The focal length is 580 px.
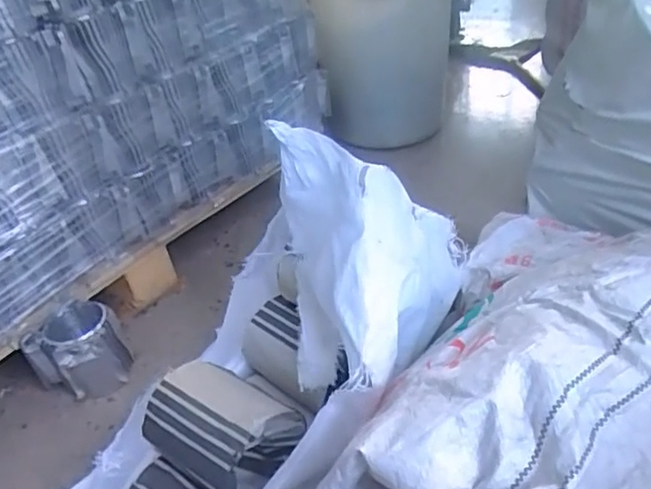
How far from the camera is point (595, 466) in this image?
0.416 m

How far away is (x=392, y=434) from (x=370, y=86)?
117.4 centimetres

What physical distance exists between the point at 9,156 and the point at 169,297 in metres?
0.407

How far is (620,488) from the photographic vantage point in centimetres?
41.8

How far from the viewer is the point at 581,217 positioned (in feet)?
3.519

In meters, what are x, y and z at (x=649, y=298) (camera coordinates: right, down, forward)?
(0.306, 0.051, 0.528)

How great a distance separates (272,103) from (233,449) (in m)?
0.806

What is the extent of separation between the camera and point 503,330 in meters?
0.542

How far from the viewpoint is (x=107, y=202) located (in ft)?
3.462

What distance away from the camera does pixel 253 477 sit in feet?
2.445

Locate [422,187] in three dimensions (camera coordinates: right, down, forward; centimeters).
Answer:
(27.2, -16.0, 161.4)

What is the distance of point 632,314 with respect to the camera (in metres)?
0.518

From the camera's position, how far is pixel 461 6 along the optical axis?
6.485ft

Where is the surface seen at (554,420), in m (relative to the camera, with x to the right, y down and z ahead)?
(0.171, 0.131, 0.427)

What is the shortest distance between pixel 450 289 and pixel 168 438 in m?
0.403

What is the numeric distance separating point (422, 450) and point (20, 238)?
75.9 cm

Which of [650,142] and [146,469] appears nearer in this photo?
[146,469]

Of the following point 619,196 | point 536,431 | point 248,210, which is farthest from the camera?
point 248,210

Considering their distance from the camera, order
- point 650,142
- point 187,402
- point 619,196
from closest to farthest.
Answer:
point 187,402 < point 650,142 < point 619,196

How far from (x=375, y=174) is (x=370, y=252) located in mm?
108

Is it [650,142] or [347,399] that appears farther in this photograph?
[650,142]

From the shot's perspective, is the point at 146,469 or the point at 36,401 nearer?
the point at 146,469

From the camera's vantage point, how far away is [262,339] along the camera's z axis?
835 millimetres
